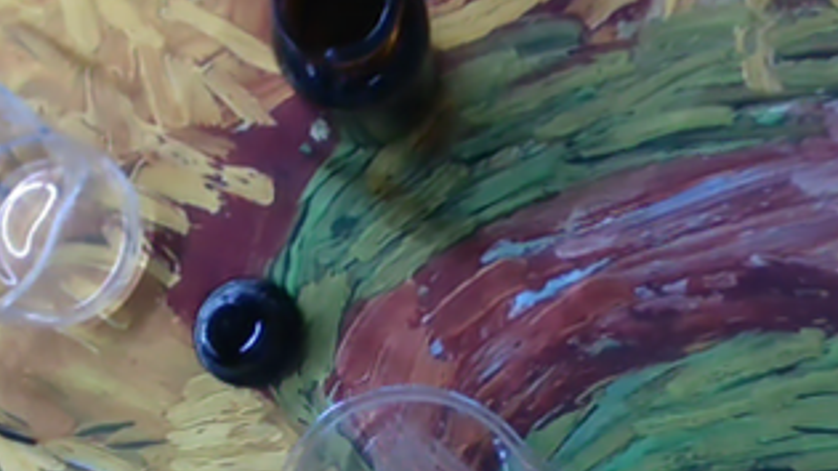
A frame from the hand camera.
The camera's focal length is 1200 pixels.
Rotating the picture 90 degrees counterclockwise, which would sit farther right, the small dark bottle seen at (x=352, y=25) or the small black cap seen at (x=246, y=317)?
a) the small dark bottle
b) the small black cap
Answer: b) the small black cap
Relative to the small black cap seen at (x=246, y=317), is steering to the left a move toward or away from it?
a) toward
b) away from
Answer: a) toward
